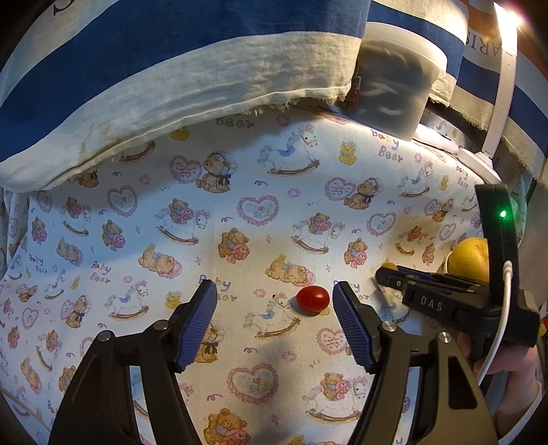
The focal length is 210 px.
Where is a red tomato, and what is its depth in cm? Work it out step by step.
Pixel: (312, 300)
Edge pixels: (313, 285), (313, 312)
Size in pixels = 312 - 285 = 27 px
True size ~ 2.3 cm
Depth = focal length * true size / size in pixels = 210 * 2.3 / 27 = 17.9 cm
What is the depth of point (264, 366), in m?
0.132
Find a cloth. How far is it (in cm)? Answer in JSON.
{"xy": [260, 191], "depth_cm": 17.6}
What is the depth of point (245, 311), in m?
0.168
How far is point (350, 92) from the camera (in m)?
0.167
